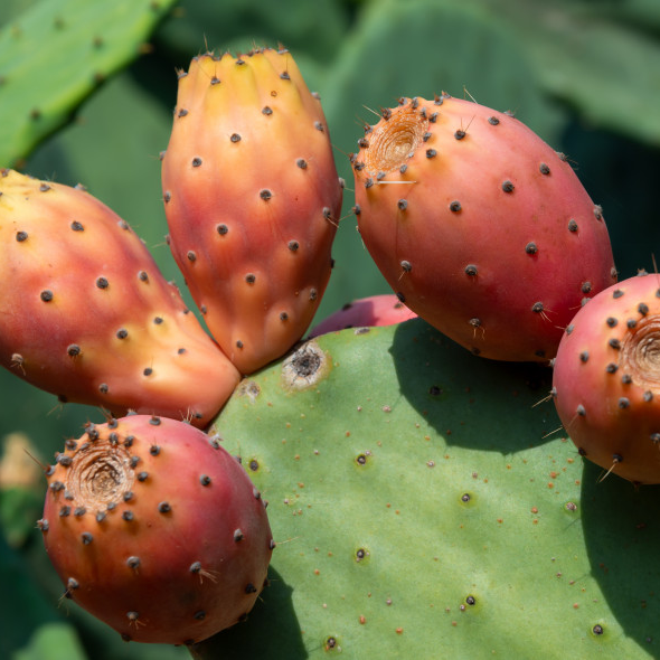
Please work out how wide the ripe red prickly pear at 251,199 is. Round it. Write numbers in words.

Four centimetres

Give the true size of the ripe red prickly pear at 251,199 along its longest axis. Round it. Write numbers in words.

Eight centimetres

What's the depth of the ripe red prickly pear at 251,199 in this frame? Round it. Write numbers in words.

Thirty-seven centimetres

